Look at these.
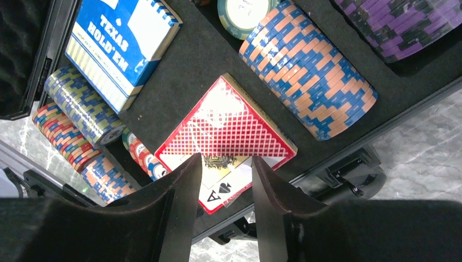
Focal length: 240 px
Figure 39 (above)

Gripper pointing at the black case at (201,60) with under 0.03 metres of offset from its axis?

No

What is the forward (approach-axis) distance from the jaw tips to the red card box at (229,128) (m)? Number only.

0.016

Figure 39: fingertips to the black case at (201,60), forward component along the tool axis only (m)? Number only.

0.048

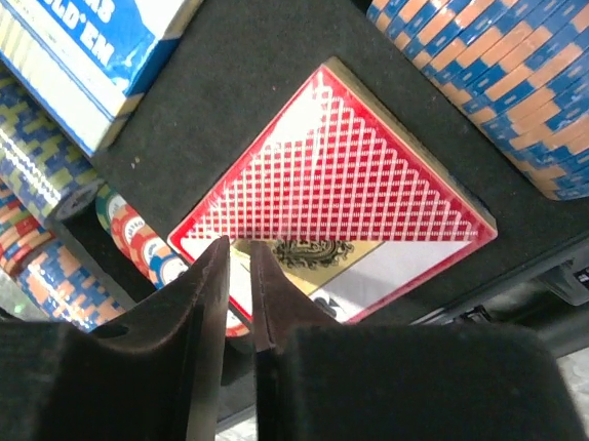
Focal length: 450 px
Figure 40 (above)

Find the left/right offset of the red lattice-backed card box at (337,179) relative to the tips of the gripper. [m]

right by 0.029

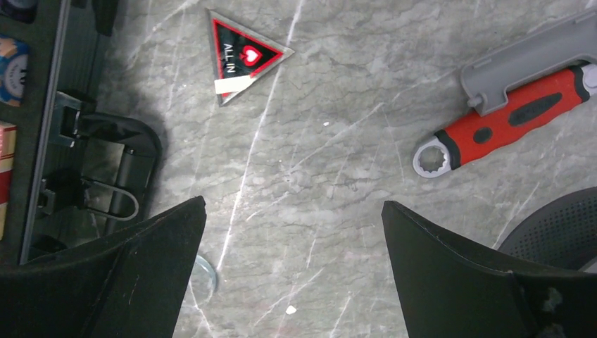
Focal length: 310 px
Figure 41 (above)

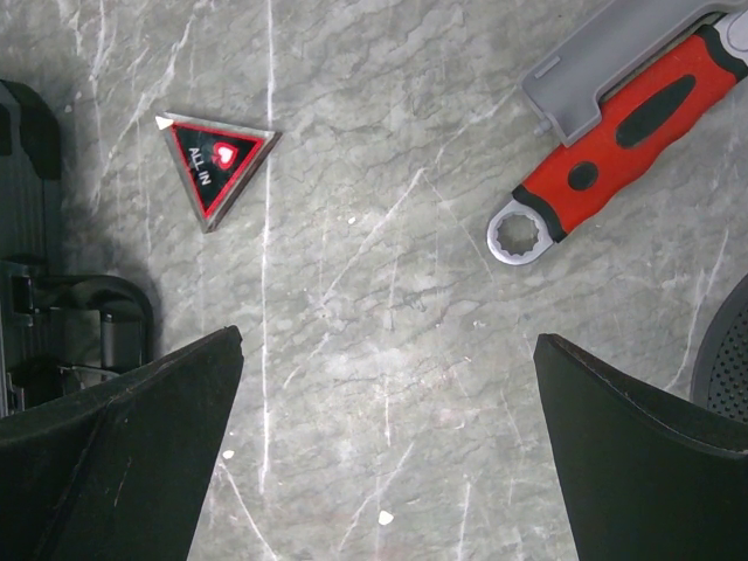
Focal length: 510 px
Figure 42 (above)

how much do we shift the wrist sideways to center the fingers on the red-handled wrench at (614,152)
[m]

right by 0.100

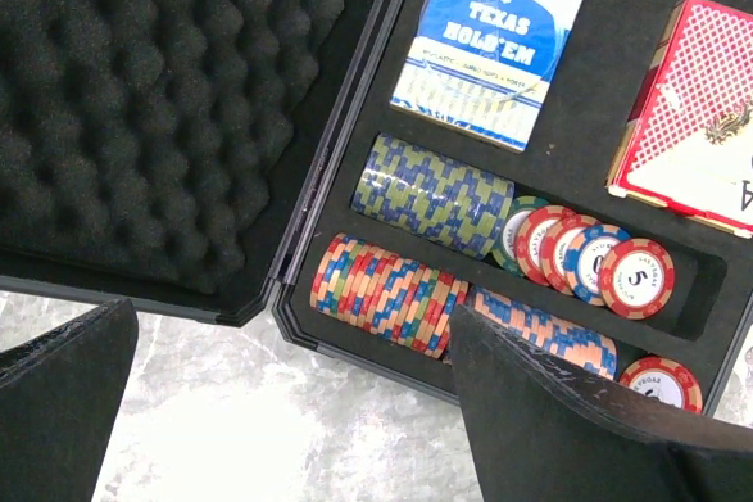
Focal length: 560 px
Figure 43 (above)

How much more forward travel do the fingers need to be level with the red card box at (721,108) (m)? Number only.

0.123

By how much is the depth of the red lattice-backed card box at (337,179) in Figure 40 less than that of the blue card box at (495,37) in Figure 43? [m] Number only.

0.121

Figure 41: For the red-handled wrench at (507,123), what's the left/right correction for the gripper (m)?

right by 0.157

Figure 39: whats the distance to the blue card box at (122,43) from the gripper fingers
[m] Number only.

0.104

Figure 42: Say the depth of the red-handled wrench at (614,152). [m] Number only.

0.228

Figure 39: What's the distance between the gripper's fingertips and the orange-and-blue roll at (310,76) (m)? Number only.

0.071

